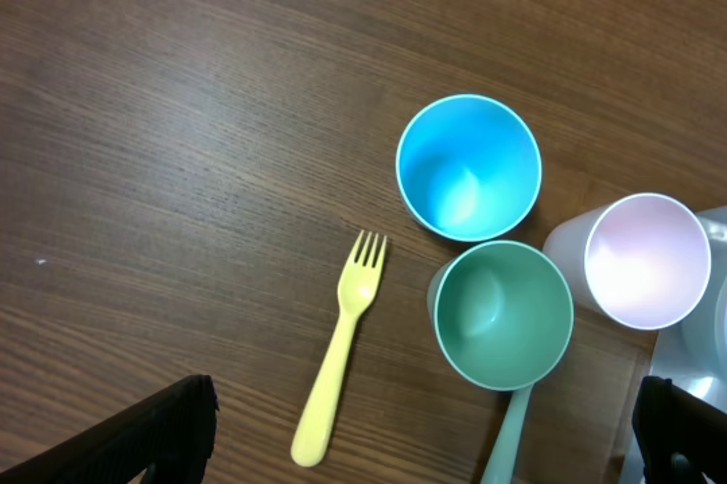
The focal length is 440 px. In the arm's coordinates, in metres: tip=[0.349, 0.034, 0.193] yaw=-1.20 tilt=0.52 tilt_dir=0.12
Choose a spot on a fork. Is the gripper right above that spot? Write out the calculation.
Fork: at (362, 269)
Spot straight below the gripper: (382, 304)
Offset right in the image ≈ -0.014 m
Offset up in the image ≈ 0.024 m
Image right, in the arm's axes = (cos(yaw), sin(yaw)) = (cos(-1.20), sin(-1.20)) = (0.362, -0.932)
Image up, in the arm's axes = (-sin(yaw), cos(yaw)) = (0.932, 0.362)
Move = offset right × image right + offset up × image up = -0.014 × (0.362, -0.932) + 0.024 × (0.932, 0.362) = (0.017, 0.022) m
Goal = tip + move = (0.349, 0.034) + (0.017, 0.022) = (0.366, 0.056) m
Length of the move = √(0.017² + 0.022²) = 0.028 m
Lined up (within 0.02 m)? 0.028 ≥ 0.02, so no
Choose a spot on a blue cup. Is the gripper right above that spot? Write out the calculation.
Blue cup: at (467, 149)
Spot straight below the gripper: (382, 304)
Offset right in the image ≈ 0.053 m
Offset up in the image ≈ 0.104 m
Image right, in the arm's axes = (cos(yaw), sin(yaw)) = (cos(-1.20), sin(-1.20)) = (0.362, -0.932)
Image up, in the arm's axes = (-sin(yaw), cos(yaw)) = (0.932, 0.362)
Move = offset right × image right + offset up × image up = 0.053 × (0.362, -0.932) + 0.104 × (0.932, 0.362) = (0.116, -0.012) m
Goal = tip + move = (0.349, 0.034) + (0.116, -0.012) = (0.465, 0.022) m
Length of the move = √(0.116² + (-0.012)²) = 0.117 m
Lined up (within 0.02 m)? 0.117 ≥ 0.02, so no
